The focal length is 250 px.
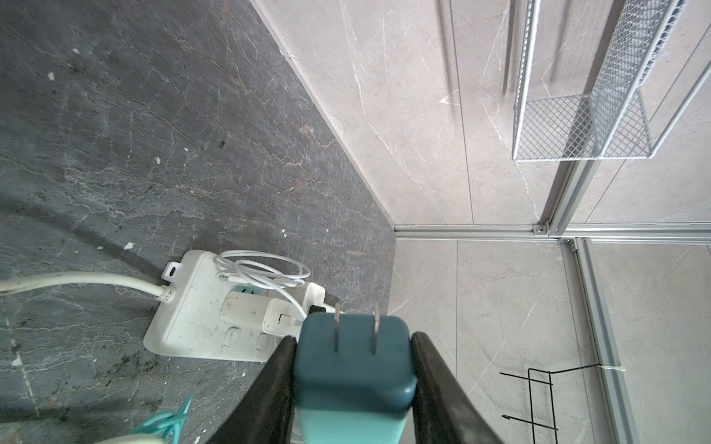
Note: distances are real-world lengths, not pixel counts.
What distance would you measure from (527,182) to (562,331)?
0.343m

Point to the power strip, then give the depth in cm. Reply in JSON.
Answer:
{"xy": [193, 308], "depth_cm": 20.8}

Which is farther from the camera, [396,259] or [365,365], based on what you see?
[396,259]

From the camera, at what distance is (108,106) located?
187mm

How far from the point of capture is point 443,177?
580 mm

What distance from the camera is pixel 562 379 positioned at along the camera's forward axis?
1.792 feet

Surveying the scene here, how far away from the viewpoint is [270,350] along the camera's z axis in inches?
11.03

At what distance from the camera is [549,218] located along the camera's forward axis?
62.2 cm

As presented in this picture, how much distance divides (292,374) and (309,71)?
0.419 m

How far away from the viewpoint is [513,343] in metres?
0.608

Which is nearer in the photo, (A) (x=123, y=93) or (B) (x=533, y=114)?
(A) (x=123, y=93)

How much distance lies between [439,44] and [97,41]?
1.183 feet

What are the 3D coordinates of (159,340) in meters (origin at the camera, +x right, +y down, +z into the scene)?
(-0.150, 0.092, 0.190)

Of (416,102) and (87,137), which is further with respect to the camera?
(416,102)

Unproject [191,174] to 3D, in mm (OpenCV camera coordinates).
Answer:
(-158, -34, 240)

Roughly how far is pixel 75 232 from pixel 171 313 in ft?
0.269

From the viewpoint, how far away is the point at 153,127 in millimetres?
213

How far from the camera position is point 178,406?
0.731 ft
